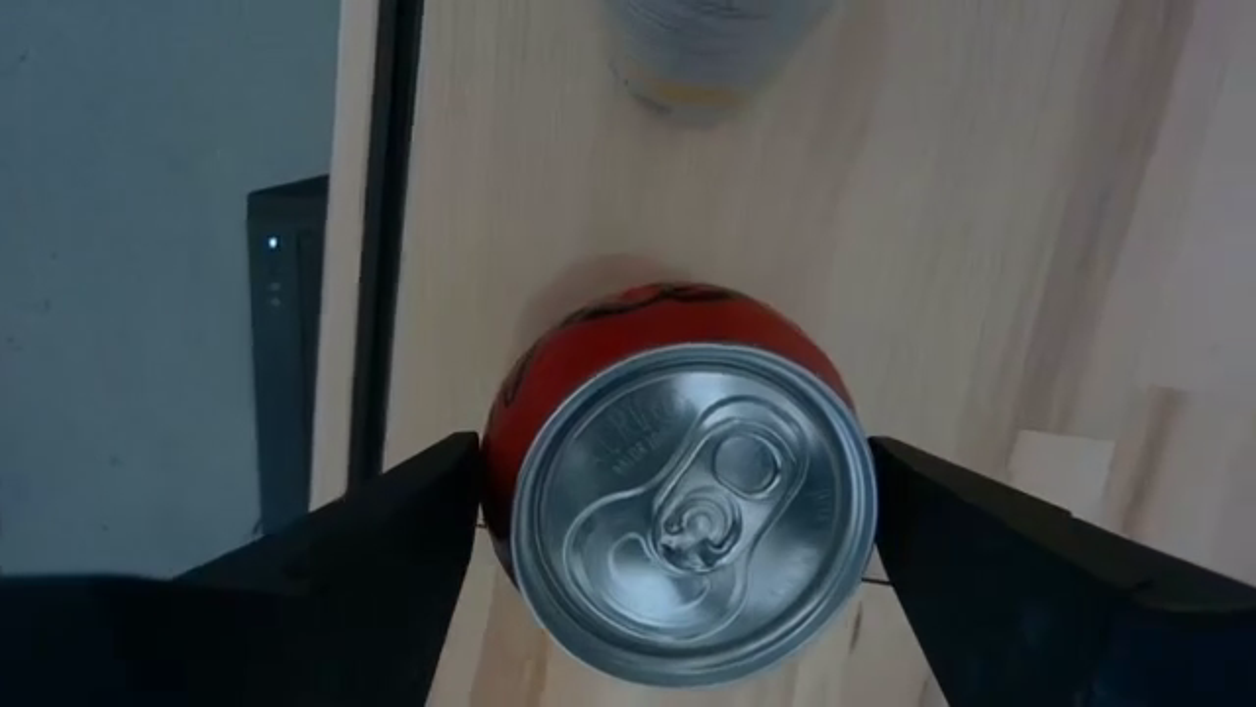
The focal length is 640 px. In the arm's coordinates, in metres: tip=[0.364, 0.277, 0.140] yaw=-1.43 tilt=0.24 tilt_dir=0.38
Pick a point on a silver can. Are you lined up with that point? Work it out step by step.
Silver can: pixel (695, 519)
Spot straight below the gripper: (690, 470)
Error right in the picture ≈ 0.000 m
Error up in the picture ≈ -0.002 m
Picture right, in the arm's axes = (cos(yaw), sin(yaw)) = (cos(-1.43), sin(-1.43)) = (0.140, -0.990)
Picture up, in the arm's axes = (-sin(yaw), cos(yaw)) = (0.990, 0.140)
Move = error right × picture right + error up × picture up = 0.000 × (0.140, -0.990) + (-0.002) × (0.990, 0.140) = (-0.002, 0.000) m
Target = tip + move = (0.364, 0.277) + (-0.002, 0.000) = (0.362, 0.277) m
Distance to move = √((-0.002)² + 0.000²) = 0.002 m
Lined up (within 0.02 m)? 0.002 < 0.02, so yes
